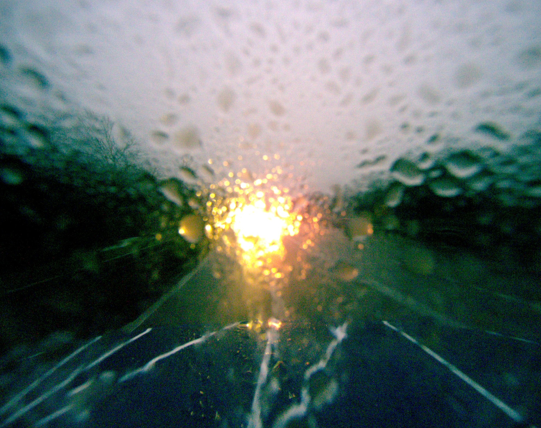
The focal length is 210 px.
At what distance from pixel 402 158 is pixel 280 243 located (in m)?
44.0

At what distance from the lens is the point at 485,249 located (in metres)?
9.43

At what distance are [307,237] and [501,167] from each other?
4090cm

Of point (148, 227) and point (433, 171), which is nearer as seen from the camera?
point (148, 227)

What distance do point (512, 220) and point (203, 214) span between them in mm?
49965

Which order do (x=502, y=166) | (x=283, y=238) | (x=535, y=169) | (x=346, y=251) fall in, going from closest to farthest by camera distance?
(x=346, y=251)
(x=283, y=238)
(x=535, y=169)
(x=502, y=166)

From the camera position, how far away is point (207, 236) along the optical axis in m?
13.2

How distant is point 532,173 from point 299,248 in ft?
149

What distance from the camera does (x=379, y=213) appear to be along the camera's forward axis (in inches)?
1730

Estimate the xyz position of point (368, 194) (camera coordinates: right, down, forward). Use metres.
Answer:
(20.95, -4.07, 44.45)

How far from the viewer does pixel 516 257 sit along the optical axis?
7900 mm

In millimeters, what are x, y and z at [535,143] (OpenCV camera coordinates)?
(44752, -11890, 34437)

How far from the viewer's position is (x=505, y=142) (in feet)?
112

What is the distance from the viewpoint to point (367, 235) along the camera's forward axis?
682 inches

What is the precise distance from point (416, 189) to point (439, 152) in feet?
42.6

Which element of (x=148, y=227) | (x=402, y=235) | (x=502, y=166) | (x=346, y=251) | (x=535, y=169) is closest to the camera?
(x=346, y=251)

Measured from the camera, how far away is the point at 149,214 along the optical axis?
18.1 metres

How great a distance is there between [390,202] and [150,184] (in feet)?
172

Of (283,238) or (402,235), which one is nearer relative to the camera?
(283,238)

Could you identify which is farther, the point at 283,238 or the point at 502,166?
the point at 502,166

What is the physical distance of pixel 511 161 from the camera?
32.5 metres

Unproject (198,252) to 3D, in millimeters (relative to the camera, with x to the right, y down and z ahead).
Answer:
(-2798, 1534, 8429)

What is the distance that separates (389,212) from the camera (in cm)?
4365
